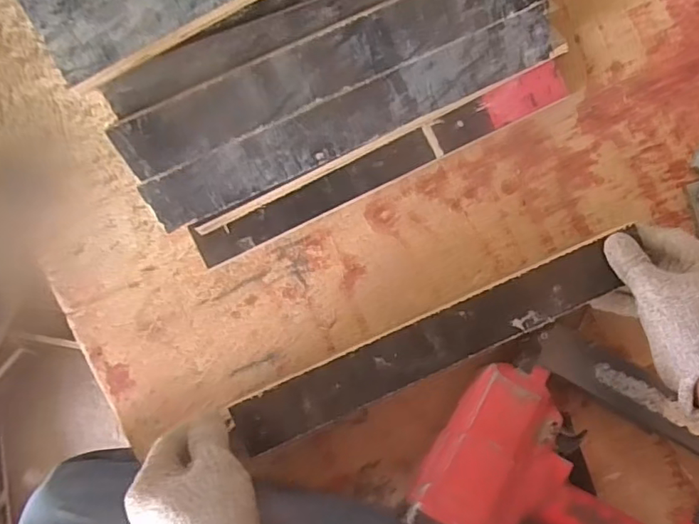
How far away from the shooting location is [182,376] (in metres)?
0.527

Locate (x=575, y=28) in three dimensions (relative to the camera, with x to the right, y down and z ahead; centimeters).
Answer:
(21.6, -22.3, 49.7)

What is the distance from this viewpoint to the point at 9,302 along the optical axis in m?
1.188

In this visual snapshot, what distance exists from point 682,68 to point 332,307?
40.6cm

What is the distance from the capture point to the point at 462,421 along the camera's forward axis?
0.437 metres

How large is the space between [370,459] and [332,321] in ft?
0.441

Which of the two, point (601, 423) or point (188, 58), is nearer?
point (188, 58)

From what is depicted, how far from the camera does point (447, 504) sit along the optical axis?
412mm

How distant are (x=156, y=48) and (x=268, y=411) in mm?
294

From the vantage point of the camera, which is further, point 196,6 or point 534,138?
point 534,138

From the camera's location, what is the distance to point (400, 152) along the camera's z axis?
0.501 meters

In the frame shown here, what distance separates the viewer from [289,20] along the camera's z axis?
0.437m

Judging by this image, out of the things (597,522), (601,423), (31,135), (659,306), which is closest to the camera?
(659,306)

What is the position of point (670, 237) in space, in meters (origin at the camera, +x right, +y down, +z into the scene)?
(0.260, -0.020, 0.408)

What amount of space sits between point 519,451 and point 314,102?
0.332 m

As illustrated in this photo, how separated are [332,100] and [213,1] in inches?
4.33

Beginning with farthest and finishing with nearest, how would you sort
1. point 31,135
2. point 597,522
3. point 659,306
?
point 31,135 → point 597,522 → point 659,306

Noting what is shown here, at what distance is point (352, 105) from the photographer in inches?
18.18

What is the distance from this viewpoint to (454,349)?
0.447 m

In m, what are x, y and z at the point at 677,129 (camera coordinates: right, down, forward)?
(0.315, -0.127, 0.486)

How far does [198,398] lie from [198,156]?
22.3cm

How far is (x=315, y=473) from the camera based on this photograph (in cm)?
50.4

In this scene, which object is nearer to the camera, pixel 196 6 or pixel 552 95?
pixel 196 6
